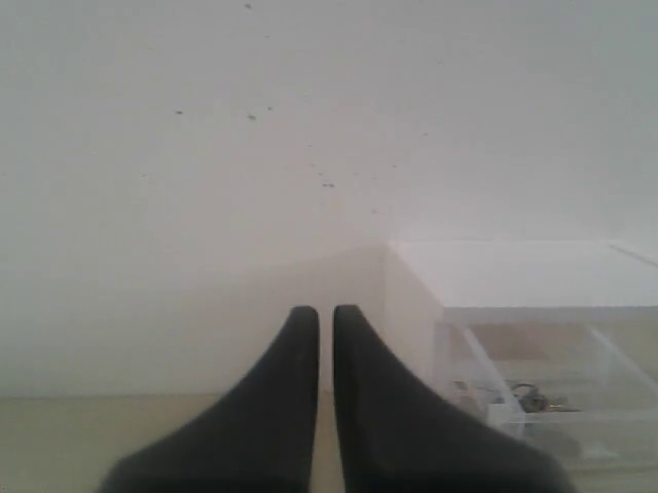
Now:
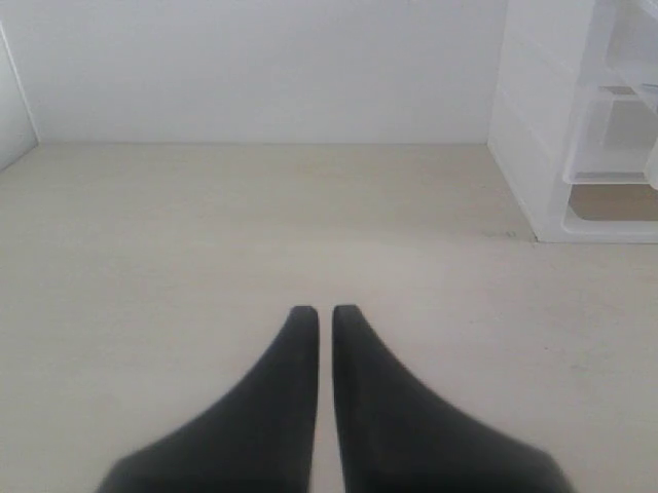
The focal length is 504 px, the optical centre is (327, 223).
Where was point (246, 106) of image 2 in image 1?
[169, 363]
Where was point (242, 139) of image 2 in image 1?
[163, 392]
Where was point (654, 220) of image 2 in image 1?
hidden
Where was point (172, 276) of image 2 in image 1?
out of view
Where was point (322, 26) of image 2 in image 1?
[239, 299]
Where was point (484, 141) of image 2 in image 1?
hidden
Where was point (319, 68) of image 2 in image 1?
[236, 331]
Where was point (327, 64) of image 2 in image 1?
[243, 328]
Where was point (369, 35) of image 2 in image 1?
[278, 306]
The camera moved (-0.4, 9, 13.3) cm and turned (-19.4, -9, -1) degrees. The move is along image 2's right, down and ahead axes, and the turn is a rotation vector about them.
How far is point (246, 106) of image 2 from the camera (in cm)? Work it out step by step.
Match in image 1: (169, 363)
Lens distortion: small
With the camera's turn undone = (169, 363) rotated by (19.4, 9, 1) degrees = (256, 185)
Parallax in y = 185 − 106 = 79 px
Pixels from centre = 185 − 223 = -38 px
Depth = (focal length × move down − pixels from centre × move ahead) / parallax = (504 × 9 − (-38) × 13.3) / 79 = (4536 − (-505.4)) / 79 = 5041.4 / 79 = 63.8 cm
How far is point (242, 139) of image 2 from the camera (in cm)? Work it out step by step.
Match in image 1: (163, 392)
Lens distortion: small
With the camera's turn undone = (163, 392) rotated by (19.4, 9, 1) degrees = (252, 210)
Parallax in y = 210 − 139 = 71 px
Pixels from centre = 210 − 223 = -13 px
Depth = (focal length × move down − pixels from centre × move ahead) / parallax = (504 × 9 − (-13) × 13.3) / 71 = (4536 − (-172.9)) / 71 = 4708.9 / 71 = 66.3 cm
